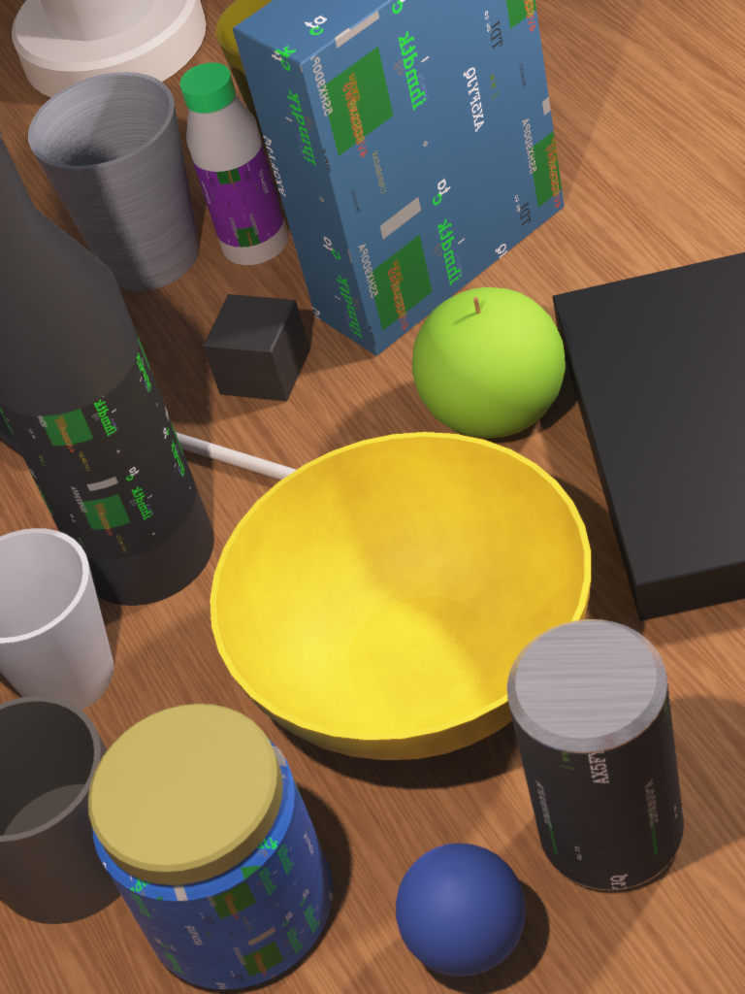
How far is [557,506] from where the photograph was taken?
2.992ft

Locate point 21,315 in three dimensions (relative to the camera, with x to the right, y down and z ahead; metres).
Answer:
(-0.159, -0.082, 0.850)

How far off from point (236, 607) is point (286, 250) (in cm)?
31.9

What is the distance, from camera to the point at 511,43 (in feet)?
3.389

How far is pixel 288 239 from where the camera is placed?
116.9 cm

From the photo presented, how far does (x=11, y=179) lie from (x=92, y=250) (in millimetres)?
332

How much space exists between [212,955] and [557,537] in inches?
10.37

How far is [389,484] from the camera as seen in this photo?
37.93 inches

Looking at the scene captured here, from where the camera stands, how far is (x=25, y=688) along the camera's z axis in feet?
3.078

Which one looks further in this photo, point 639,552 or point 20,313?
point 639,552

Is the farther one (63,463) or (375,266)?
(375,266)

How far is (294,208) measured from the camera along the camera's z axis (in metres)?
1.044

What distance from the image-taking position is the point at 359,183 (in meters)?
1.004

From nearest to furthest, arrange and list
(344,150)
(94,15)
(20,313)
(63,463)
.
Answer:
1. (20,313)
2. (63,463)
3. (344,150)
4. (94,15)

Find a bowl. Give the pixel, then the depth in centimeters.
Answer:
(398, 591), 96.5 centimeters

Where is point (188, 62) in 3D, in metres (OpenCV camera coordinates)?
(-0.129, -0.304, 1.312)

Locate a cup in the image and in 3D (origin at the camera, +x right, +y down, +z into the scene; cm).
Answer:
(38,599), at (-17.3, 5.3, 96.7)

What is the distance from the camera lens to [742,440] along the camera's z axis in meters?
0.956

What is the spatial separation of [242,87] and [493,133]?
0.174 metres
